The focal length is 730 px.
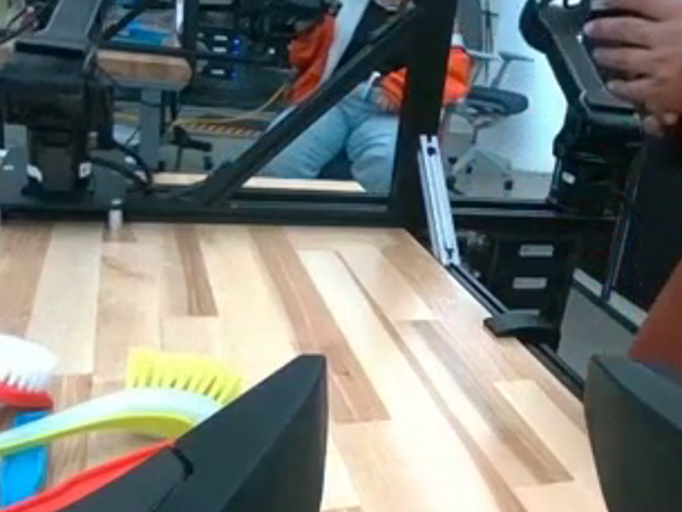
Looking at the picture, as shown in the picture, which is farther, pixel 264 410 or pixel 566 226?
pixel 566 226

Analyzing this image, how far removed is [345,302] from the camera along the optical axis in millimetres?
607

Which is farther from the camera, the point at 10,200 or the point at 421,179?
the point at 421,179

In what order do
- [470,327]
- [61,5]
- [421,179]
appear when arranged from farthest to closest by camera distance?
[421,179] > [61,5] > [470,327]

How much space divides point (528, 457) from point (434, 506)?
81mm

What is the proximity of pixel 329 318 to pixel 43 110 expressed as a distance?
0.33 metres

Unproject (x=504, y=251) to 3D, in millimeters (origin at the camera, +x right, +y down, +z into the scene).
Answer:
(195, -5, 852)

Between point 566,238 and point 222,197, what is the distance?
41.4 centimetres

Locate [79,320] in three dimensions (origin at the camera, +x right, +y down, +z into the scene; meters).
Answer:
(-0.185, 0.046, 0.529)

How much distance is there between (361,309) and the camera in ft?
1.96

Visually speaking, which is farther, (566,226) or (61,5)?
(566,226)

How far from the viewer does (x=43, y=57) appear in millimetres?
658

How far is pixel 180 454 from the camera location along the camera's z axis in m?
0.07

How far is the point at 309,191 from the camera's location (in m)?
0.82

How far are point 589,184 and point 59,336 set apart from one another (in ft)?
2.05

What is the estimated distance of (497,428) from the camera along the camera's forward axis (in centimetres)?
44.9

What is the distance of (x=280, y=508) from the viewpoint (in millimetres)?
79

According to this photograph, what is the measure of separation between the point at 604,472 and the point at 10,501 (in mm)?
316

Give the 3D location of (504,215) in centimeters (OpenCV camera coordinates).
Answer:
(19.2, -4.7, 83.7)

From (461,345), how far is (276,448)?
0.49 metres

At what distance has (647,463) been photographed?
83mm

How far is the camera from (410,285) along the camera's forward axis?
655 mm

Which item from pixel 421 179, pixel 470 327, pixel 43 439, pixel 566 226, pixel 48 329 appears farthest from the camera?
pixel 566 226
